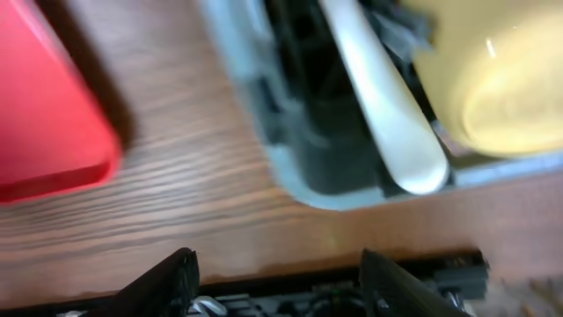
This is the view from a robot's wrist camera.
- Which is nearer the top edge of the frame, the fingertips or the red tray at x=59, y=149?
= the red tray at x=59, y=149
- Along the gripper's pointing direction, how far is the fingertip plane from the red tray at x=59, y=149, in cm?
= 15.9
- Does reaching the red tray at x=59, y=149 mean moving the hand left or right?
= left
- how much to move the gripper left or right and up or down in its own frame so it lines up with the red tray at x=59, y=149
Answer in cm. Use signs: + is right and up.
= [-19.7, -2.7]
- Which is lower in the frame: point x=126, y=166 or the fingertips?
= the fingertips
